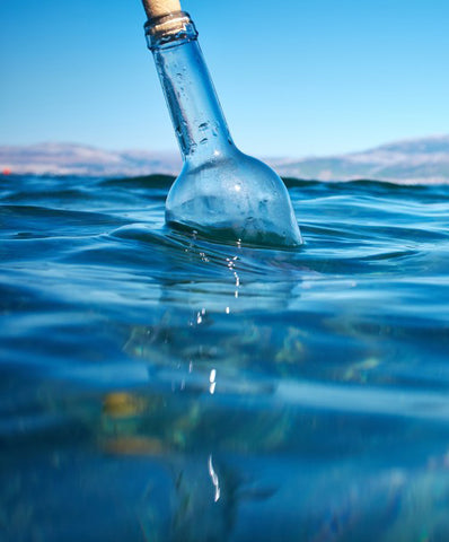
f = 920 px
Hey, how wide's the bottle neck? Reply in plain English. Width-wise, the bottle neck comes in at 1.1 inches.
How far is the bottle neck near (x=188, y=88) located from the transparent bottle near (x=213, y=154)? Reply in plain English. Going straight from the bottle neck near (x=188, y=88) to the transparent bottle near (x=213, y=154) covers 1.6 inches.
length the bottle neck please
Reply in plain English. The span of the bottle neck along its longest direction is 3.3 inches.
